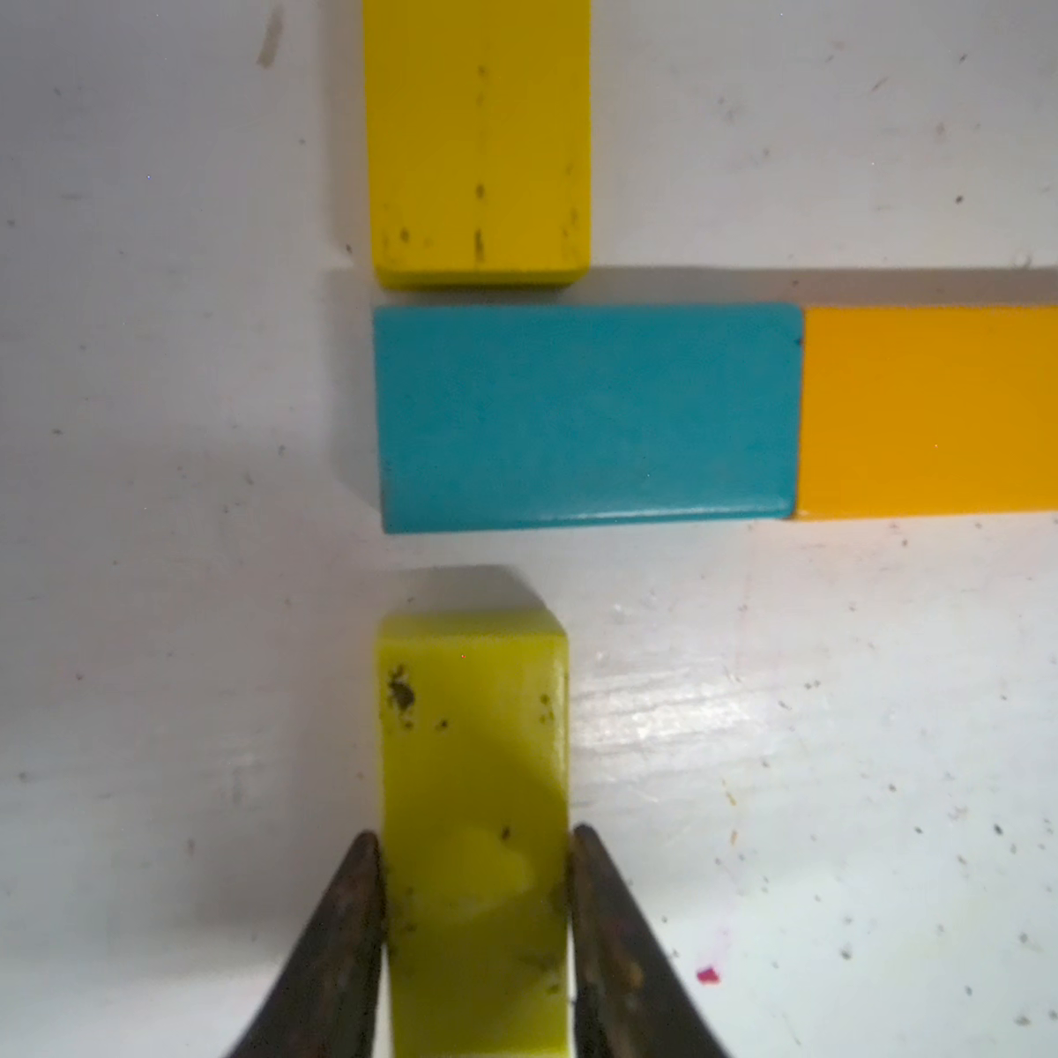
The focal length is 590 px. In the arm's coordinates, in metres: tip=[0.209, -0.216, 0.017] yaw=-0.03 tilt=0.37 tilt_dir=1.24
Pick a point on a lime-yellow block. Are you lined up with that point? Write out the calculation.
Lime-yellow block: pixel (473, 713)
Going straight down, the gripper lands at: (469, 853)
Error right in the picture ≈ -0.001 m
Error up in the picture ≈ 0.026 m
Picture right, in the arm's axes = (cos(yaw), sin(yaw)) = (cos(-0.03), sin(-0.03)) = (1.000, -0.030)
Picture up, in the arm's axes = (-sin(yaw), cos(yaw)) = (0.030, 1.000)
Move = error right × picture right + error up × picture up = -0.001 × (1.000, -0.030) + 0.026 × (0.030, 1.000) = (0.000, 0.026) m
Target = tip + move = (0.209, -0.216) + (0.000, 0.026) = (0.209, -0.190) m
Length of the move = √(0.000² + 0.026²) = 0.026 m
Lined up (within 0.02 m)? 0.026 ≥ 0.02, so no
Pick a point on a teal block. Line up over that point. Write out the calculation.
Teal block: pixel (584, 415)
Going straight down, the gripper lands at: (469, 853)
Error right in the picture ≈ 0.015 m
Error up in the picture ≈ 0.065 m
Picture right, in the arm's axes = (cos(yaw), sin(yaw)) = (cos(-0.03), sin(-0.03)) = (1.000, -0.030)
Picture up, in the arm's axes = (-sin(yaw), cos(yaw)) = (0.030, 1.000)
Move = error right × picture right + error up × picture up = 0.015 × (1.000, -0.030) + 0.065 × (0.030, 1.000) = (0.017, 0.065) m
Target = tip + move = (0.209, -0.216) + (0.017, 0.065) = (0.226, -0.151) m
Length of the move = √(0.017² + 0.065²) = 0.067 m
Already lined up (within 0.02 m)? 0.067 ≥ 0.02, so no
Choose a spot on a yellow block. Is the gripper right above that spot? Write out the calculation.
Yellow block: pixel (476, 137)
Going straight down, the gripper lands at: (469, 853)
Error right in the picture ≈ 0.000 m
Error up in the picture ≈ 0.098 m
Picture right, in the arm's axes = (cos(yaw), sin(yaw)) = (cos(-0.03), sin(-0.03)) = (1.000, -0.030)
Picture up, in the arm's axes = (-sin(yaw), cos(yaw)) = (0.030, 1.000)
Move = error right × picture right + error up × picture up = 0.000 × (1.000, -0.030) + 0.098 × (0.030, 1.000) = (0.003, 0.098) m
Target = tip + move = (0.209, -0.216) + (0.003, 0.098) = (0.212, -0.118) m
Length of the move = √(0.003² + 0.098²) = 0.098 m
Lined up (within 0.02 m)? 0.098 ≥ 0.02, so no
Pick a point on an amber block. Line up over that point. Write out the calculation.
Amber block: pixel (985, 411)
Going straight down, the gripper lands at: (469, 853)
Error right in the picture ≈ 0.074 m
Error up in the picture ≈ 0.065 m
Picture right, in the arm's axes = (cos(yaw), sin(yaw)) = (cos(-0.03), sin(-0.03)) = (1.000, -0.030)
Picture up, in the arm's axes = (-sin(yaw), cos(yaw)) = (0.030, 1.000)
Move = error right × picture right + error up × picture up = 0.074 × (1.000, -0.030) + 0.065 × (0.030, 1.000) = (0.076, 0.063) m
Target = tip + move = (0.209, -0.216) + (0.076, 0.063) = (0.285, -0.153) m
Length of the move = √(0.076² + 0.063²) = 0.099 m
Already lined up (within 0.02 m)? 0.099 ≥ 0.02, so no
